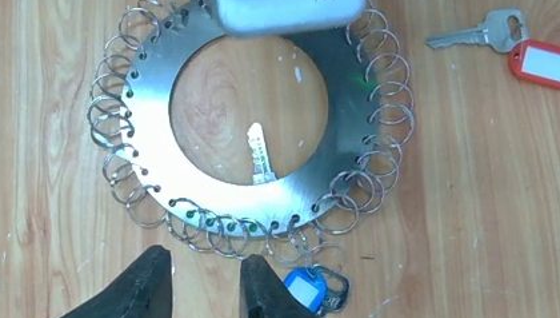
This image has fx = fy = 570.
### I'd like the distance from the camera to the red-tagged key at (554, 66). Say it as you would aloud.
Thirty-two centimetres

### Taking depth into account, what's the distance between the spot at pixel (371, 273) and the spot at pixel (348, 7)? Say it as you would aloud.
Eighteen centimetres

### The spot at pixel (212, 275) from the red-tagged key at (554, 66), distance? Say it as you would aloud.
Twenty-one centimetres

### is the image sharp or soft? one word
Soft

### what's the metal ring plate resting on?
It's lying on a wood-grain surface.

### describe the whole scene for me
A flat metal ring with lots of small wire loops through holes around its edge lies on a wood-grain surface. A key with a red tag is at the upper right, a blue tag is near the bottom, and another key shows through the ring's open center. Two dark gripper fingers come in from the bottom, and a pale rounded object covers part of the ring at the top.

